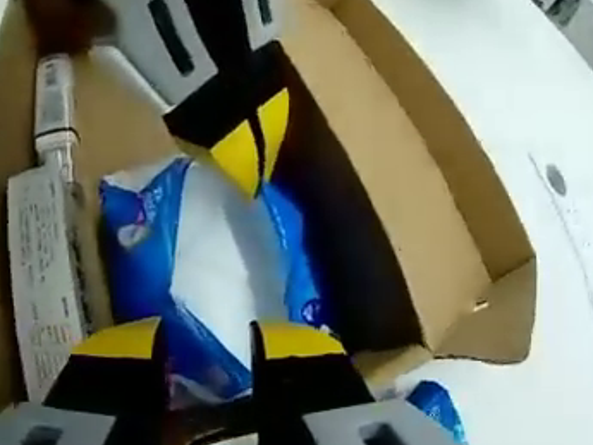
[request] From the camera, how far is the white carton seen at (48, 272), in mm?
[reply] The white carton seen at (48, 272) sits about 118 millimeters away.
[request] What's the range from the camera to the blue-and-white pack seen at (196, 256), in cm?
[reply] Close to 16.0 centimeters.
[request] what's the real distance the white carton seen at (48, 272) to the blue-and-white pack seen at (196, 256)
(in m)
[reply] About 0.066 meters.
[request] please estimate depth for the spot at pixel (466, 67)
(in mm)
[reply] Around 386 millimeters.
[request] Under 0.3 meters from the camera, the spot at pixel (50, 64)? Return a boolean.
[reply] True
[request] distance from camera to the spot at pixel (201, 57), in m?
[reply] The spot at pixel (201, 57) sits about 0.103 meters away.
